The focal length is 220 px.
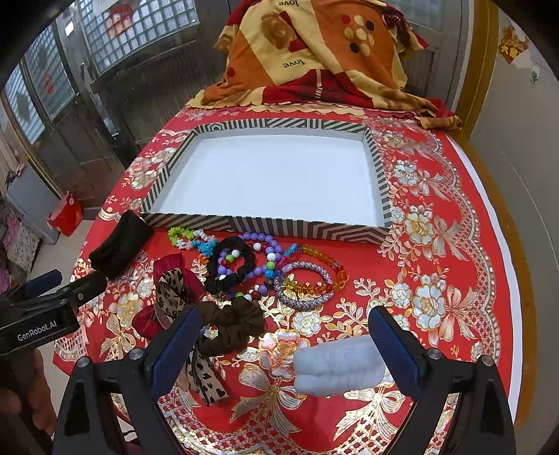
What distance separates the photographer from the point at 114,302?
0.757 ft

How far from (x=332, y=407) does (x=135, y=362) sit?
0.18 metres

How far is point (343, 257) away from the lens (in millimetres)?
238

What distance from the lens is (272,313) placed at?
214mm

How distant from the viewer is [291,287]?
0.22m

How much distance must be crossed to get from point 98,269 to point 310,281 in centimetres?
29.3

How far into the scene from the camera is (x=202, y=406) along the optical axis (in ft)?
0.55

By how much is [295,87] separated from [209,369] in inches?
23.14

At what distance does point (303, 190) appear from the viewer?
0.950 ft

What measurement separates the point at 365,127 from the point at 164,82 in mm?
893

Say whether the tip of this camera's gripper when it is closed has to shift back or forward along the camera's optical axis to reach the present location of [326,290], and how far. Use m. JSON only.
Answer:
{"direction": "forward", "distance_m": 0.083}

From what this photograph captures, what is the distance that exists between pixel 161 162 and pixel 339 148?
1.159 ft

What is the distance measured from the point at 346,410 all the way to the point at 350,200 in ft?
0.83

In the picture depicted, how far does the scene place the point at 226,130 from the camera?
1.202 feet

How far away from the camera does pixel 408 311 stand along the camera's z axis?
199 mm

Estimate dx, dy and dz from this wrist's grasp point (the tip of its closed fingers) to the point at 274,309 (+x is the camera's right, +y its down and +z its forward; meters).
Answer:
(-0.008, 0.026, 0.087)

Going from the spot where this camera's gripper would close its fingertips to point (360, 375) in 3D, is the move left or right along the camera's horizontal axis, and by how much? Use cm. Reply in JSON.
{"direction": "right", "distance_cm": 6.3}

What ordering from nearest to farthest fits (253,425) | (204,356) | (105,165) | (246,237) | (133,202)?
(253,425) < (204,356) < (246,237) < (133,202) < (105,165)

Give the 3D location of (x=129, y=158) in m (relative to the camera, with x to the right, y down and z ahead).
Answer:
(-0.946, -0.557, 1.009)

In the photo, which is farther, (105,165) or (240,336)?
(105,165)

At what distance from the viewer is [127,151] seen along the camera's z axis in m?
0.98

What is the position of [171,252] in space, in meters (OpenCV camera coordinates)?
(-0.148, 0.006, 0.261)

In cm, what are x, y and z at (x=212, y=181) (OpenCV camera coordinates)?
(-11.0, -10.6, 31.7)

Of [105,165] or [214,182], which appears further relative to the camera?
[105,165]

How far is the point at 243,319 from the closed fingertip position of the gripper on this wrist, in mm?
86

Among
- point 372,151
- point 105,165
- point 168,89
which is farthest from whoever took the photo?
point 105,165

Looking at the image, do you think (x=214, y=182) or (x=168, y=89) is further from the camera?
(x=168, y=89)
